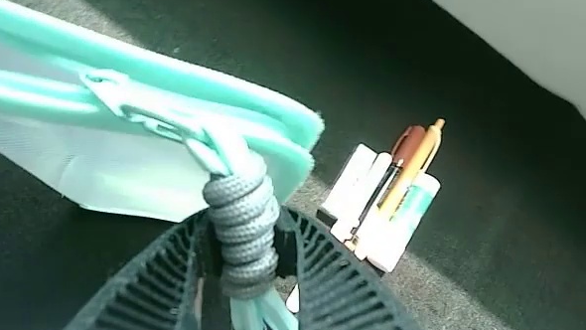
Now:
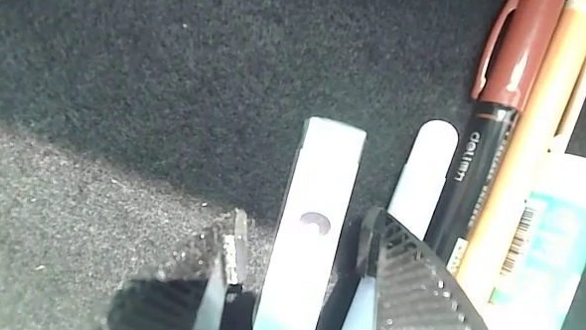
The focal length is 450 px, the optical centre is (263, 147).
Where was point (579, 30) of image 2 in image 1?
[427, 146]
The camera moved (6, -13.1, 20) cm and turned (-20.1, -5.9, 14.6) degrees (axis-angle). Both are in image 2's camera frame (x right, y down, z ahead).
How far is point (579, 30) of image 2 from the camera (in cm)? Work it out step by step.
Same point in image 1: (427, 146)
Lens distortion: small
Without the rotation = (427, 146) rotated by (20.1, 5.9, -14.6) degrees = (470, -76)
Disparity in x = 470 - 579 = -109 px
Pixels from centre = 470 - 263 = 207 px
Depth = (focal length * move right - pixels from centre * move ahead) / disparity = (450 * 6 - 207 * 20) / (-109) = (2700 - 4140) / (-109) = -1440 / (-109) = 13.2 cm
